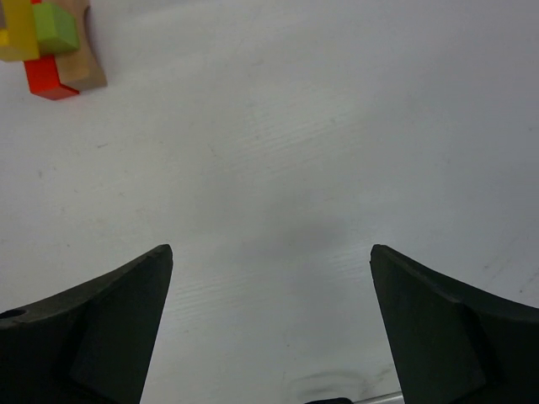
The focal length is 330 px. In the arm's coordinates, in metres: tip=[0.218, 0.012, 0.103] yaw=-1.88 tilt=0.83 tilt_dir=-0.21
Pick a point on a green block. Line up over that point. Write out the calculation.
Green block: at (55, 23)
Where the gripper would land: (289, 221)
Error right in the image: about -0.158 m
Error up in the image: about 0.140 m
Image right, in the arm's axes = (cos(yaw), sin(yaw)) = (cos(-1.88), sin(-1.88)) = (-0.304, -0.953)
Image up, in the arm's axes = (-sin(yaw), cos(yaw)) = (0.953, -0.304)
Move = error right * image right + error up * image up = -0.158 * (-0.304, -0.953) + 0.140 * (0.953, -0.304) = (0.181, 0.108) m
Goal = tip + move = (0.218, 0.012) + (0.181, 0.108) = (0.399, 0.120) m
Distance to move = sqrt(0.181^2 + 0.108^2) = 0.211 m
Already lined up (within 0.02 m)? 0.211 >= 0.02, so no
